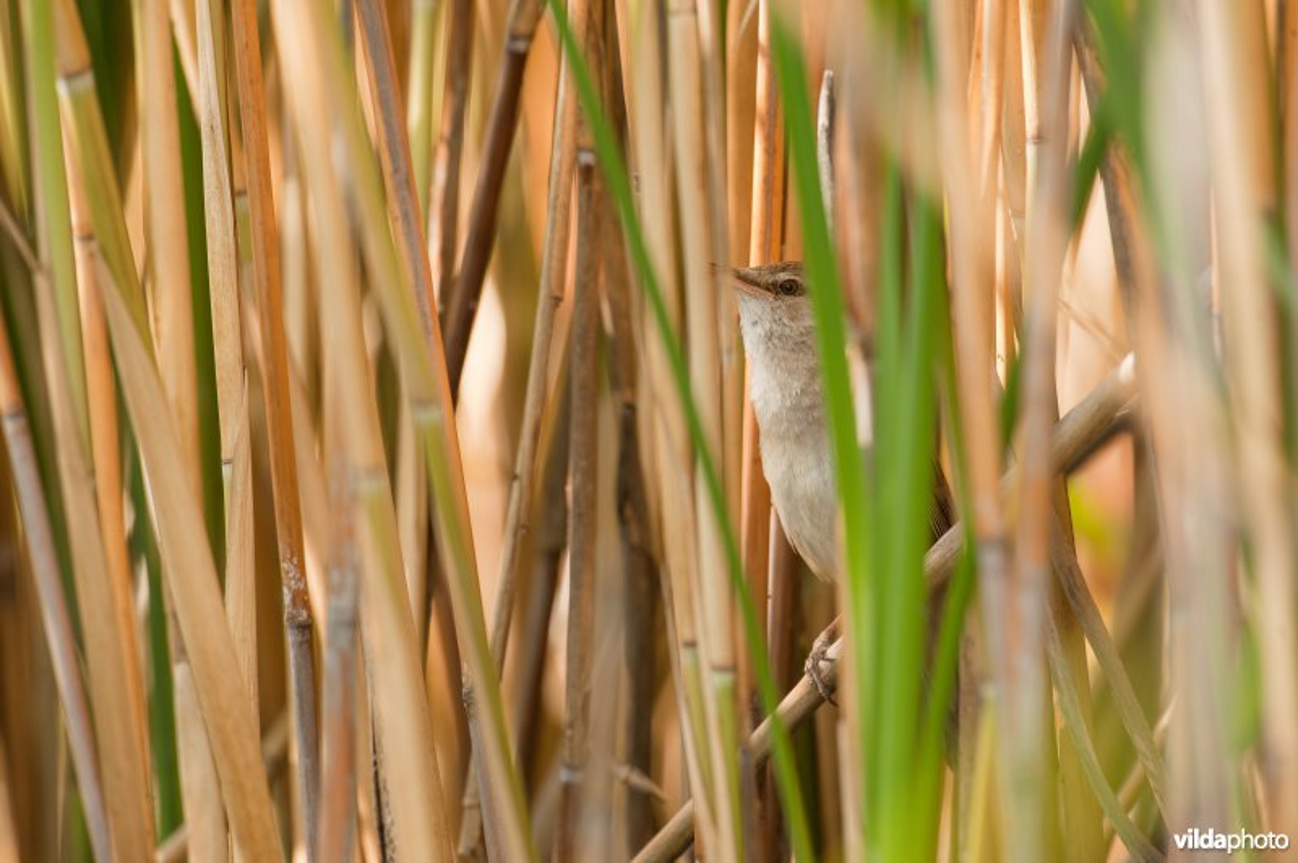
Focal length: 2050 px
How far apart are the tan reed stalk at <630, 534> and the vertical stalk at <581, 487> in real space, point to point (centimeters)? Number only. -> 4.6
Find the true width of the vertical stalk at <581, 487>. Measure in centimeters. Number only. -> 0.7
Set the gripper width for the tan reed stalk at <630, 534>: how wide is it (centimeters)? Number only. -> 0.7
